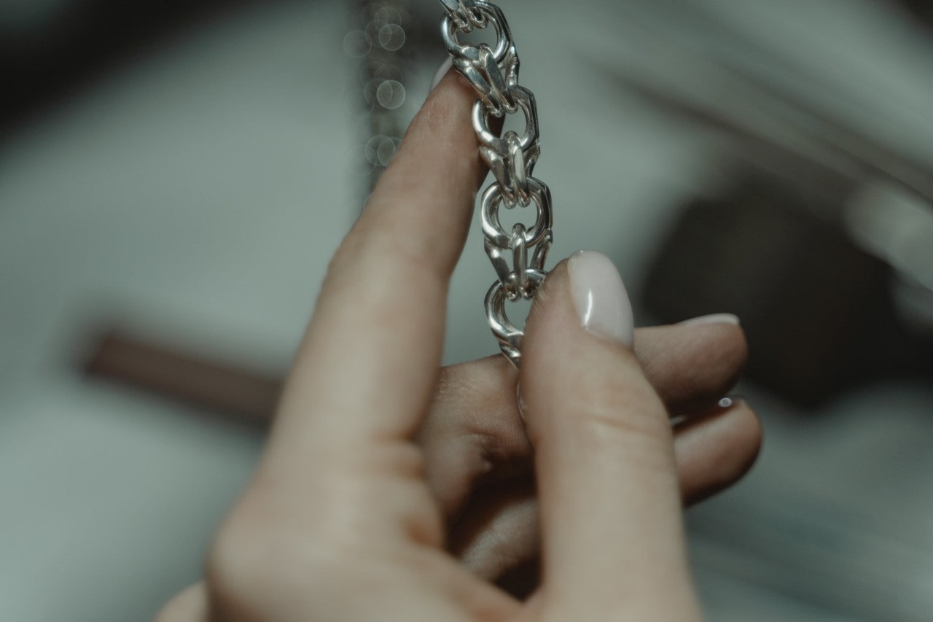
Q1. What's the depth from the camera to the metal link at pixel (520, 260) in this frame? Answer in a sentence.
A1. I'd estimate 14.7 cm.

